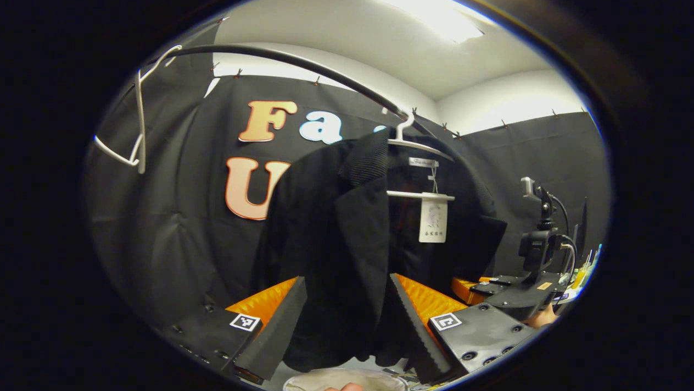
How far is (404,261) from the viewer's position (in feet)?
0.824

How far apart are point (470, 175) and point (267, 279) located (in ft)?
1.235

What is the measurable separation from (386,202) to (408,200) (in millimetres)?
67

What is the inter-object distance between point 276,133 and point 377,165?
787 mm

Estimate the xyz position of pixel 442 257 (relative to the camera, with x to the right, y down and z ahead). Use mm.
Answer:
(151, 111, 234)

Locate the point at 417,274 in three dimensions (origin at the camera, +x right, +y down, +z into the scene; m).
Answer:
(0.112, 0.141, 0.236)

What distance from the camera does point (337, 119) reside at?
947 mm

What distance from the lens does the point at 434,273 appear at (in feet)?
0.759

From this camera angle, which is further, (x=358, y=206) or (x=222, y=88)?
(x=222, y=88)

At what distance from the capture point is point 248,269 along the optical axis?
0.709 meters

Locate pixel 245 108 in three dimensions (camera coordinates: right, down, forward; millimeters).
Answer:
(-575, -561, 759)

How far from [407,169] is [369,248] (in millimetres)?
171

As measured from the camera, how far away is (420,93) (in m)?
1.789

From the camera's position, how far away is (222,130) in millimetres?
717

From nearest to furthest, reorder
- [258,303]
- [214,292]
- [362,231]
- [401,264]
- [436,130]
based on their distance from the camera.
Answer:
1. [258,303]
2. [362,231]
3. [401,264]
4. [214,292]
5. [436,130]

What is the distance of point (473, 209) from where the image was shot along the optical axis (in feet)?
0.694

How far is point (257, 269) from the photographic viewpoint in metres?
0.252

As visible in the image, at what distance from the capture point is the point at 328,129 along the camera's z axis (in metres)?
0.914

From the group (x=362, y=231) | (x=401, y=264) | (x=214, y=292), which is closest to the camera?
(x=362, y=231)

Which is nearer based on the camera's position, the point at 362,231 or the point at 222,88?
the point at 362,231

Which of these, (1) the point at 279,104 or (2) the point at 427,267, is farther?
(1) the point at 279,104

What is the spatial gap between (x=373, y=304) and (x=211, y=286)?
990 millimetres

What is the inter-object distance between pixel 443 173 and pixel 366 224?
7.05 inches
